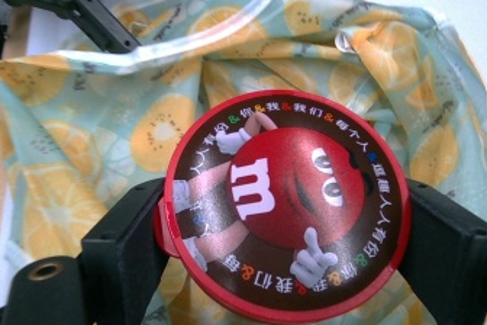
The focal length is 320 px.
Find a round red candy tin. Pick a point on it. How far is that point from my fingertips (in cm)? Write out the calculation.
Where the fingertips would meet: at (274, 198), depth ≈ 11.2 cm
Round red candy tin: at (286, 214), depth ≈ 8.0 cm
Forward = object depth - fingertip depth = 8.0 - 11.2 = -3.2 cm
Right of the fingertips ≈ 0.0 cm
Down from the fingertips ≈ 0.2 cm
Total distance = sqrt(forward^2 + right^2 + down^2) = sqrt((-3.2)^2 + 0.0^2 + 0.2^2) = 3.2 cm
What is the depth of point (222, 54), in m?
0.176
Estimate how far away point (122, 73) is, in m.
0.166
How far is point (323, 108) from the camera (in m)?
0.095
